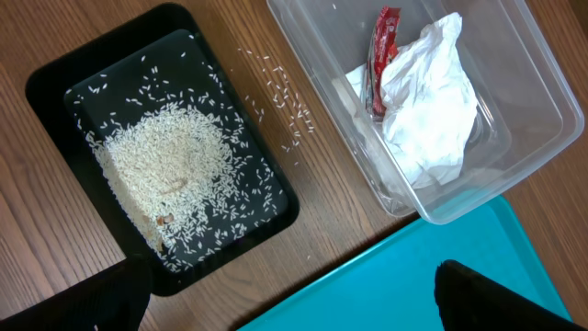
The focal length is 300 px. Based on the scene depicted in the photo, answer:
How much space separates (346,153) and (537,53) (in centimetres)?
21.1

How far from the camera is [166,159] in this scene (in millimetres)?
344

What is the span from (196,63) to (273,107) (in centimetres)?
10.2

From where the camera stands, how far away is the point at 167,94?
344mm

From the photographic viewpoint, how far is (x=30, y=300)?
0.33 metres

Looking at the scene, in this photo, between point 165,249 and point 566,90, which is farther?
point 165,249

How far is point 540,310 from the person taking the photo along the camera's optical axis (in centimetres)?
6.3

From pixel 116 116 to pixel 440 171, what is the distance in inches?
14.89

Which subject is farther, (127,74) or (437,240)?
(437,240)

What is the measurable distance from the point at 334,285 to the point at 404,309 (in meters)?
0.10

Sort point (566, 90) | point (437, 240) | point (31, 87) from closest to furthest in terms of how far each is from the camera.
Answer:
1. point (566, 90)
2. point (31, 87)
3. point (437, 240)

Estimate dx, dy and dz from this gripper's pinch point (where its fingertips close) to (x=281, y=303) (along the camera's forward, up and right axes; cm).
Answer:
(25.8, -12.8, -1.6)

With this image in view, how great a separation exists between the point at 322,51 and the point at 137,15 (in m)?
0.21

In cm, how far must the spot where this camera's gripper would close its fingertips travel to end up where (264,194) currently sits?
26.3

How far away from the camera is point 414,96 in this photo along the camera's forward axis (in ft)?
1.06

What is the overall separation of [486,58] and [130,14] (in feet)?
1.35

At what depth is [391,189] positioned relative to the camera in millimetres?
357

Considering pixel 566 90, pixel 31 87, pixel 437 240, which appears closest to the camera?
pixel 566 90

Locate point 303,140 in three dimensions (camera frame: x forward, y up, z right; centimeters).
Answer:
(36.2, 3.2, 0.9)

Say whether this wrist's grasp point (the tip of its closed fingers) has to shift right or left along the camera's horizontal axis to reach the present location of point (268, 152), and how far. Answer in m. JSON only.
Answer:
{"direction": "left", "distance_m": 0.031}

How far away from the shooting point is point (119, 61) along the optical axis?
33.9 cm

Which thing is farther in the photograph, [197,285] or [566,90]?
[197,285]

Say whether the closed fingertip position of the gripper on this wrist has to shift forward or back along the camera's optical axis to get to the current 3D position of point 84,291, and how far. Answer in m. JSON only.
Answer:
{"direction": "back", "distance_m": 0.028}

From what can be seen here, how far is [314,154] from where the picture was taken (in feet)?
1.19

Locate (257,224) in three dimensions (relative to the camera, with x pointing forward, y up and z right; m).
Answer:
(0.355, -0.068, -0.045)

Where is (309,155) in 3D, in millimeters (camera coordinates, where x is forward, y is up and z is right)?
(363, 14, 16)

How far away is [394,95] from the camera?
0.33 metres
